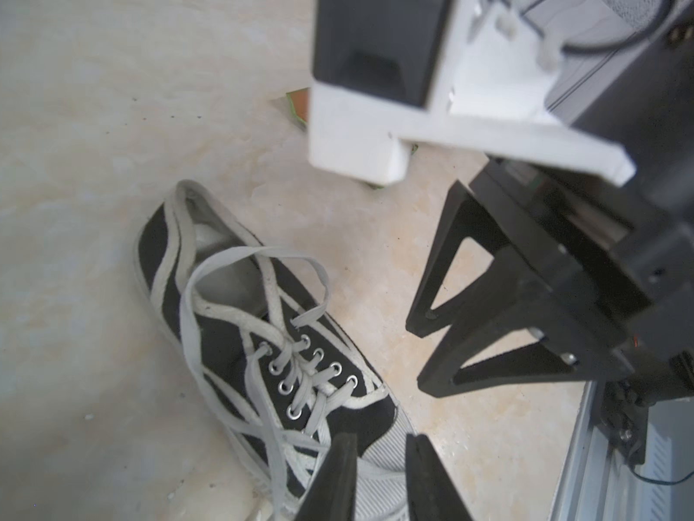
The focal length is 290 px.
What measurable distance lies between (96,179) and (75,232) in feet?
0.153

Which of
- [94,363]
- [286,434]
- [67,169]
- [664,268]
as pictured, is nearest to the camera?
[664,268]

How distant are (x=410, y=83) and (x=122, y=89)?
33.7 centimetres

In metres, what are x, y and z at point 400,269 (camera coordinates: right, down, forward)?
(0.058, 0.010, 0.303)

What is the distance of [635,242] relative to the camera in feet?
0.192

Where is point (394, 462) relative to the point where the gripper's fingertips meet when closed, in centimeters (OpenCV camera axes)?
(2.1, 6.4, 8.4)

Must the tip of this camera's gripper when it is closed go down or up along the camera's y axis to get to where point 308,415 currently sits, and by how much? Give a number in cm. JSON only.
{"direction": "down", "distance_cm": 2.7}

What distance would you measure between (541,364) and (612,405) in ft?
1.033

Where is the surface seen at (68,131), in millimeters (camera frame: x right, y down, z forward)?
(-218, -95, 259)

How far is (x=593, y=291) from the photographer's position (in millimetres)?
74

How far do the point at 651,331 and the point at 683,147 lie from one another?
0.045 meters

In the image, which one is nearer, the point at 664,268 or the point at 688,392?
the point at 664,268

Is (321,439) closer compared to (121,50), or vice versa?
(321,439)

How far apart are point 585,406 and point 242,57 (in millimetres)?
556

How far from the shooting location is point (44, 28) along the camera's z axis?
301 mm

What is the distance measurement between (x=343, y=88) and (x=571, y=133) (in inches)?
2.23

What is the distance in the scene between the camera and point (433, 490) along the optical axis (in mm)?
63

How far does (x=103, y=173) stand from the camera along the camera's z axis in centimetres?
25.0

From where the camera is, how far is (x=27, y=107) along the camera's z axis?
257mm

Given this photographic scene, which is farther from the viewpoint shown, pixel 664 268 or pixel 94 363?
pixel 94 363

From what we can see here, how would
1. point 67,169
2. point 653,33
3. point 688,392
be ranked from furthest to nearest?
point 688,392
point 67,169
point 653,33

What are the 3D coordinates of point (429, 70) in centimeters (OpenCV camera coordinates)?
(1.8, -3.8, 6.3)

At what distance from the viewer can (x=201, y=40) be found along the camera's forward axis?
1.217 feet

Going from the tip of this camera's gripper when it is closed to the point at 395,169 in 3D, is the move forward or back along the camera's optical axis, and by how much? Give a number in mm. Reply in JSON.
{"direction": "back", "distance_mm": 17}

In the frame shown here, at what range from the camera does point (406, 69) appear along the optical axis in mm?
64

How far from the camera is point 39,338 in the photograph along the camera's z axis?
0.612 feet

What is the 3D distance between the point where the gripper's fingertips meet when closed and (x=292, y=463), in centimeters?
8.5
